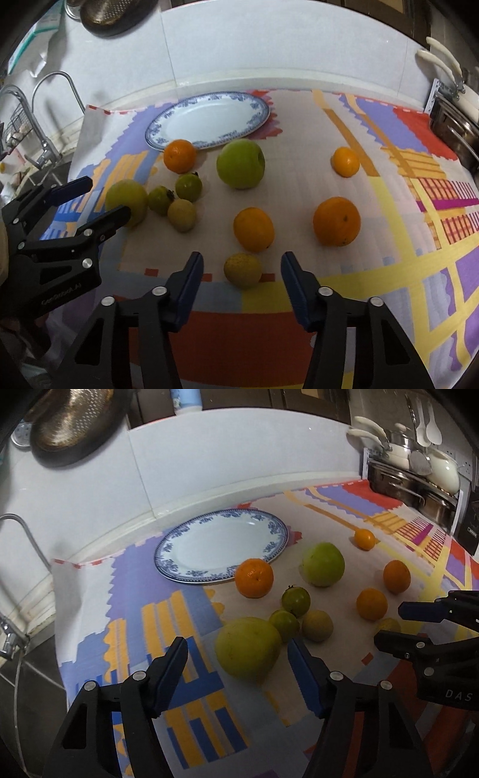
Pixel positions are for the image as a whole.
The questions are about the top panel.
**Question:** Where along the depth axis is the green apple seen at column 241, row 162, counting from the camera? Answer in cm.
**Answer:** 16.0 centimeters

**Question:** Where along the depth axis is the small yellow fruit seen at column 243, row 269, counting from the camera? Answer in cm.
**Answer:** 12.2 centimeters

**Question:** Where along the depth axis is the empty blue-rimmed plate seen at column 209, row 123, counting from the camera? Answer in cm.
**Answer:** 28.5 centimeters

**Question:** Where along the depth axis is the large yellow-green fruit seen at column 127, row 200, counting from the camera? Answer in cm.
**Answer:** 14.9 centimeters

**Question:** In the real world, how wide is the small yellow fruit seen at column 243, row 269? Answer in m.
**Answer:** 0.028 meters

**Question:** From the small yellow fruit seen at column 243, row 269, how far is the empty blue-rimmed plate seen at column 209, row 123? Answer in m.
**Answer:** 0.251 meters

